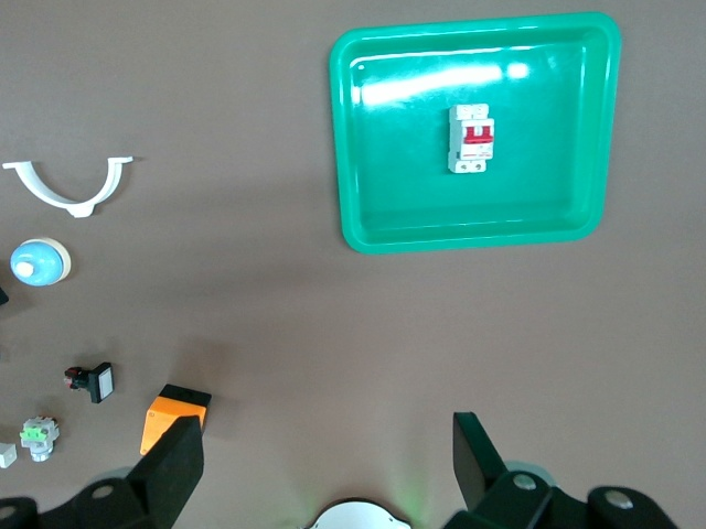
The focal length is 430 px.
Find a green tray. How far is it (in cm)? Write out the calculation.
Position in the image: (543, 72)
Edges: (335, 143), (612, 124)
Apparent size = sqrt((612 - 335)**2 + (143 - 124)**2) = 278 px
Actual size ~ 33.0 cm
Distance from the camera = focal length * actual size / apparent size = 430 * 33.0 / 278 = 51.0 cm
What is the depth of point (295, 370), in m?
0.634
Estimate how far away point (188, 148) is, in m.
0.536
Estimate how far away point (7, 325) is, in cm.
60.8
